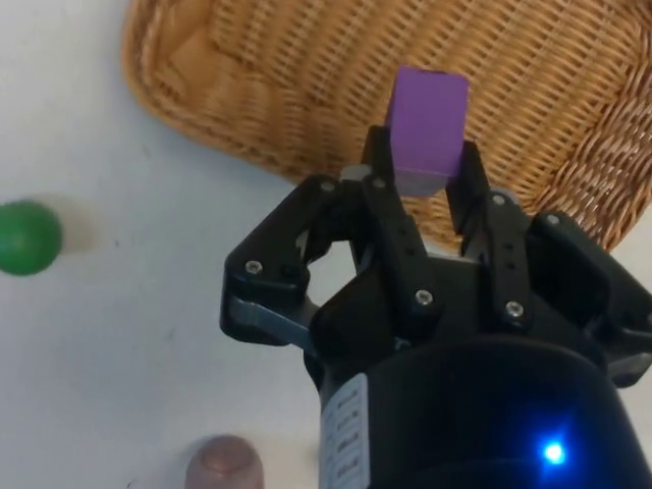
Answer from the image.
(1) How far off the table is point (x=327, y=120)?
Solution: ~24 mm
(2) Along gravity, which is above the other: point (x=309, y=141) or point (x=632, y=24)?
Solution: Point (x=309, y=141)
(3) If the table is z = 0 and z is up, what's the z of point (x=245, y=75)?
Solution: ~18 mm
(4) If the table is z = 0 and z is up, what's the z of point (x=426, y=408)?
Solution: ~282 mm
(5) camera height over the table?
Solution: ~355 mm
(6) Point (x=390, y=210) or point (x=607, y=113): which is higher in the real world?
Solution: Point (x=390, y=210)
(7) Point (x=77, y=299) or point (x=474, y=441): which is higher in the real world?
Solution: Point (x=474, y=441)
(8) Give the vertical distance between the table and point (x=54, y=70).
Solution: ~0 mm
